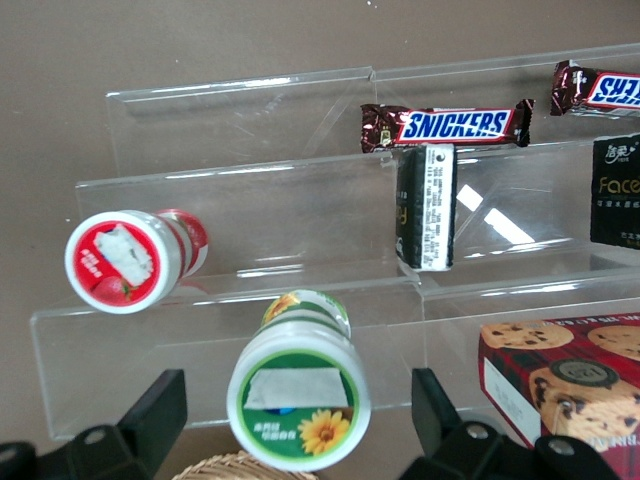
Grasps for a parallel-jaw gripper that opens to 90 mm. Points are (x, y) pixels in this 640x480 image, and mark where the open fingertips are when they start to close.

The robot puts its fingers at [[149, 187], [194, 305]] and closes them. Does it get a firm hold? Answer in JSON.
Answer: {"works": true}

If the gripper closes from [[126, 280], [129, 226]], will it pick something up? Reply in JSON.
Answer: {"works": false, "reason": "too_narrow"}

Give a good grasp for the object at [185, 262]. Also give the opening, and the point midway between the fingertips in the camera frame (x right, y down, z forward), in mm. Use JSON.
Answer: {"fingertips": [[121, 194], [164, 316]], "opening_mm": 77, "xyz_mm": [-108, 9, 228]}

